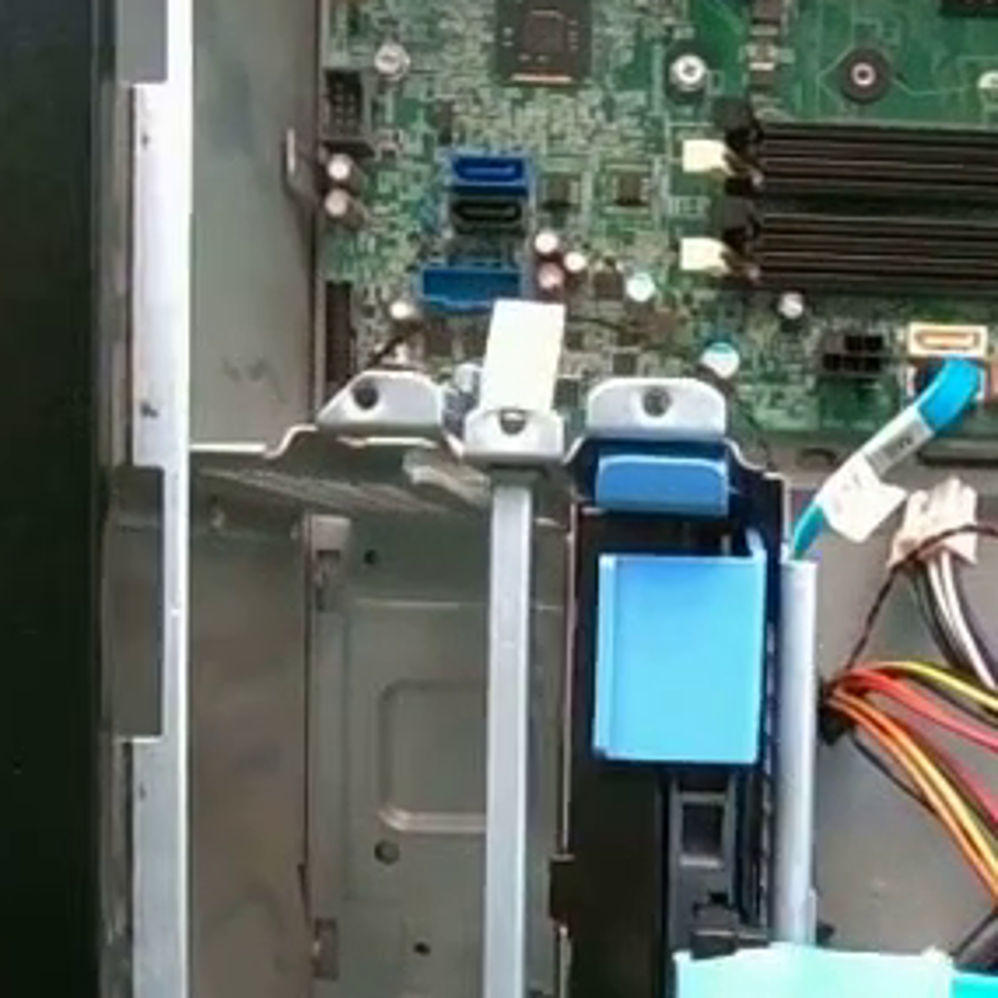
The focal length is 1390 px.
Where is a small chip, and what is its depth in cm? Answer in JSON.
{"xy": [544, 15], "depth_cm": 30.3}
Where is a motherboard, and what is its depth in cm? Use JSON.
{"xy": [831, 103], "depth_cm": 30.7}
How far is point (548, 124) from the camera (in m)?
0.305
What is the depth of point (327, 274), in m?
0.306
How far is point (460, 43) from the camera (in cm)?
30.3
